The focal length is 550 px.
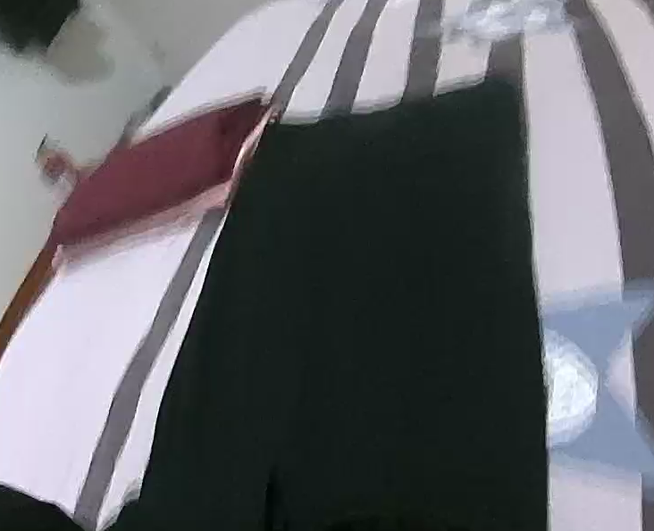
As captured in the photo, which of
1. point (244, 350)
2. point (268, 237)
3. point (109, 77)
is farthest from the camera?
point (109, 77)

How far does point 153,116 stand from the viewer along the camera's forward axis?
3.189 feet

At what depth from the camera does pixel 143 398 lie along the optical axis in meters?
0.431

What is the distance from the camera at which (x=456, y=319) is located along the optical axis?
332mm

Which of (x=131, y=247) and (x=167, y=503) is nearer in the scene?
(x=167, y=503)

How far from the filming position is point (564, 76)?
0.504m

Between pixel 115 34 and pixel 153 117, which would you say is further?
pixel 115 34

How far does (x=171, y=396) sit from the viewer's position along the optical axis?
401 mm

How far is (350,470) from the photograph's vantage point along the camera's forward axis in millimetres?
289

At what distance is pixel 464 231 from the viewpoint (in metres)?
0.383

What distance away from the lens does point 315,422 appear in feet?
1.055

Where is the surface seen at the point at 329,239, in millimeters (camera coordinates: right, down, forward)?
(2, -21, 437)

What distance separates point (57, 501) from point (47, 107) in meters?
2.096

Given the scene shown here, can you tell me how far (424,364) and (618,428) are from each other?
11.9cm

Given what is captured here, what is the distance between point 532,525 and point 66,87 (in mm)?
2468

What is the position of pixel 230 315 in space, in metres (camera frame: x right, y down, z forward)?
(-0.075, 0.037, 0.428)

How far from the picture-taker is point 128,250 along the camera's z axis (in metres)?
0.629

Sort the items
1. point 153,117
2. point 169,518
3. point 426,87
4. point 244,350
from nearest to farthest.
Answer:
1. point 169,518
2. point 244,350
3. point 426,87
4. point 153,117

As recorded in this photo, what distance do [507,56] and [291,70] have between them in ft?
1.121

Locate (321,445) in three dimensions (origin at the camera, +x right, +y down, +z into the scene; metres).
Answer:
(-0.004, 0.104, 0.308)

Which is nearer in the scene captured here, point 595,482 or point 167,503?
point 595,482

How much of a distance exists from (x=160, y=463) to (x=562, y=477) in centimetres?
26.6

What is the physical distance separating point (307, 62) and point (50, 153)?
5.234 feet
